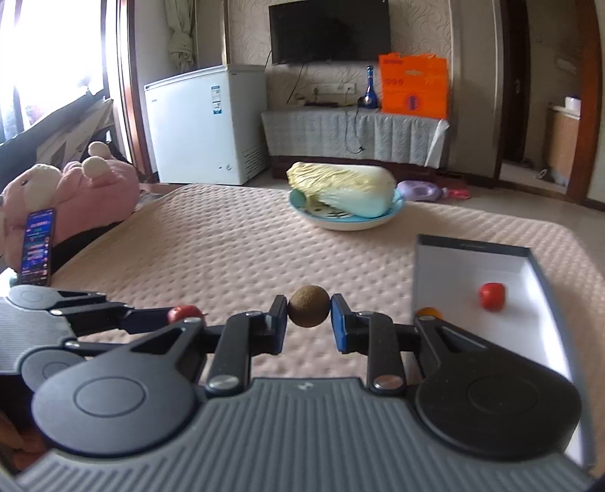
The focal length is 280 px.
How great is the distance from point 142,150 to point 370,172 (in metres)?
2.32

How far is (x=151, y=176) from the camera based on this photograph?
87.02 inches

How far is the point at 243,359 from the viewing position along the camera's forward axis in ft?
0.21

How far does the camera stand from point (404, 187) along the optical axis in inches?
64.76

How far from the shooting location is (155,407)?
0.04 m

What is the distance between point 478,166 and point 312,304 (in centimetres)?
221.7

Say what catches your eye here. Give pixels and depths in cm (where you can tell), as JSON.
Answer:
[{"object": "phone", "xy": [38, 246]}, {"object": "pink plush toy", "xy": [95, 189], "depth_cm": 43.1}, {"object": "round brown fruit", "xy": [308, 311], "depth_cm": 13.4}, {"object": "box", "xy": [473, 250], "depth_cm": 32.8}, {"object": "red fruit", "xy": [185, 313]}, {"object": "white freezer", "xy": [204, 121], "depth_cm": 174.9}]

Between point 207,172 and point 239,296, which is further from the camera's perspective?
point 207,172

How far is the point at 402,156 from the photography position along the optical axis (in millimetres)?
1657

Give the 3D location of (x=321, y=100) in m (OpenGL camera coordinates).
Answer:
(0.110, 1.041, -2.055)

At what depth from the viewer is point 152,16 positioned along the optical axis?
163.7 cm

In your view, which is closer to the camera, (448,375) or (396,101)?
(448,375)

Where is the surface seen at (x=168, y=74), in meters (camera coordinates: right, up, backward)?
(-1.278, 1.448, -2.054)

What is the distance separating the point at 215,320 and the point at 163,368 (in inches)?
9.93

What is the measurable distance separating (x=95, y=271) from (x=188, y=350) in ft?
1.41

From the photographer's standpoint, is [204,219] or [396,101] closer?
[204,219]

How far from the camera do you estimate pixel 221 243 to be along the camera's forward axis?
1.407 ft

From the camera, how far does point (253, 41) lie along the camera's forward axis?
1949mm
